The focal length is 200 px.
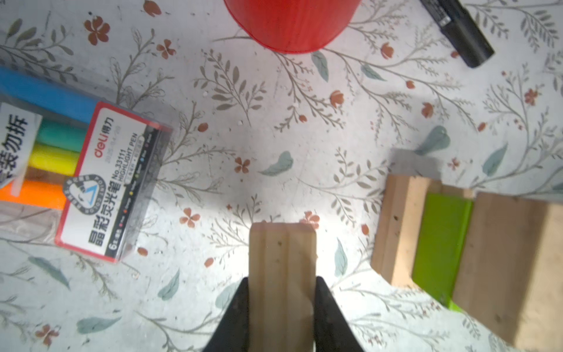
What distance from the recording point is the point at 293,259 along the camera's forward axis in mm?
83

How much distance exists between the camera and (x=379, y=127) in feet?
0.526

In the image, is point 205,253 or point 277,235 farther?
point 205,253

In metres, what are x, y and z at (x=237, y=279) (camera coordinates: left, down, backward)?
(0.036, 0.077, -0.159)

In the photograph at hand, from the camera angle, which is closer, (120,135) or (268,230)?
(268,230)

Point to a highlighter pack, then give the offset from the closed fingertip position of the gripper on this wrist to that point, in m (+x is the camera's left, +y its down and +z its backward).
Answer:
(76, 182), offset (0.129, -0.047, -0.031)

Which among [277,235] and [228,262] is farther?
[228,262]

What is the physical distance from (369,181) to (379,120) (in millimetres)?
47

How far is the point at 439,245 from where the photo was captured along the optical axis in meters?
0.121

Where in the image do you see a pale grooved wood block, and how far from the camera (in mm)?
(281,249), 83 mm

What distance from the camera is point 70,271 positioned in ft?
0.480

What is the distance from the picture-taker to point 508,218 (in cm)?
9.2

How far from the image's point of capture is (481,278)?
0.097m

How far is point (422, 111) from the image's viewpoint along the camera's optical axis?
0.163m

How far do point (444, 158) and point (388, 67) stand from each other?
0.086 meters

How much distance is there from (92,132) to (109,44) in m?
0.061

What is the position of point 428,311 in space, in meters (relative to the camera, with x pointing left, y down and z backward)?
(-0.132, 0.114, -0.178)

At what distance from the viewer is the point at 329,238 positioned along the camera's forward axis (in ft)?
0.537

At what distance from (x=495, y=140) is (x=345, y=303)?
184 mm
